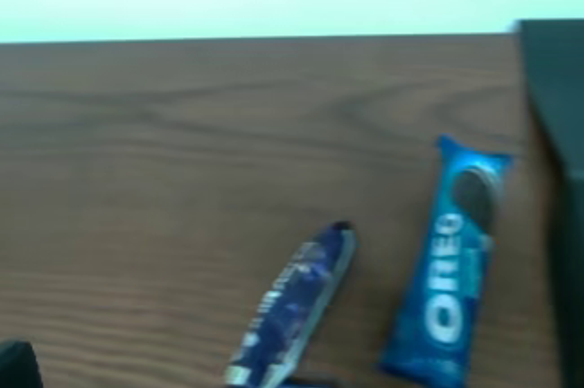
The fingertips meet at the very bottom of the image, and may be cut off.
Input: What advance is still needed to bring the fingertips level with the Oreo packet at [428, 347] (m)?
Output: About 0.190 metres
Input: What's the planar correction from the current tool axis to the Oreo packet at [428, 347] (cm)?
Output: 7.4 centimetres to the right, 17.1 centimetres down
